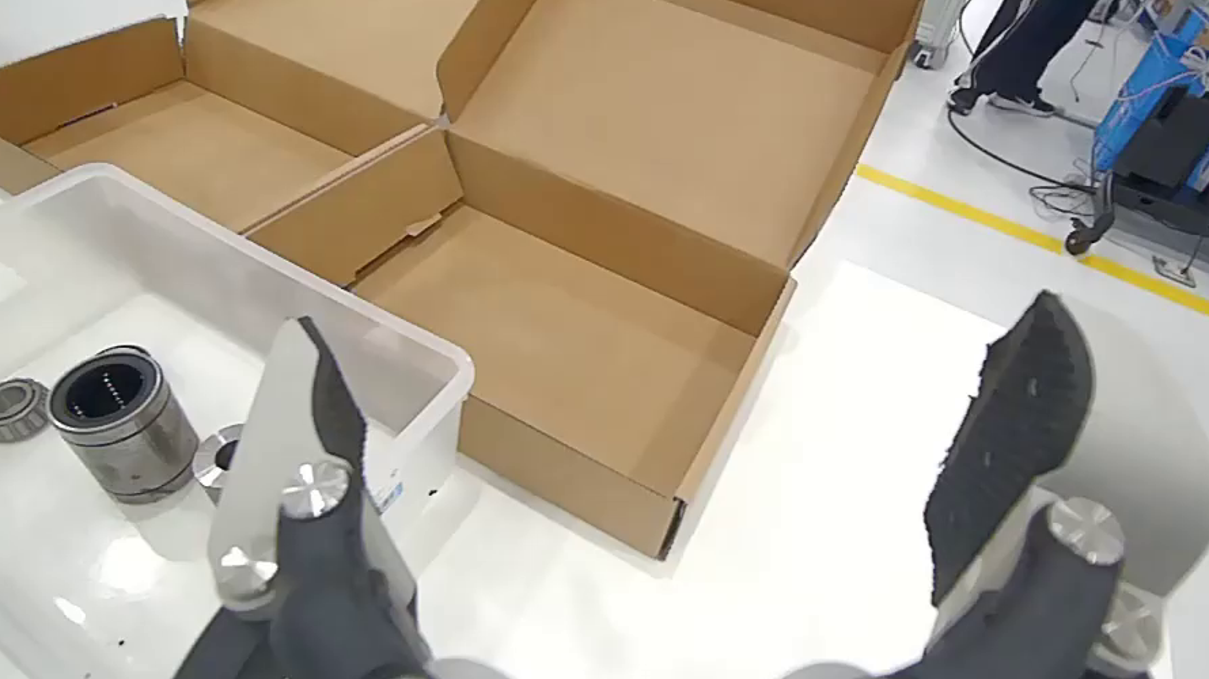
true length of the large black-lined bearing seen at (117, 413) ... 81 millimeters
depth at the large black-lined bearing seen at (117, 413) ... 304 millimeters
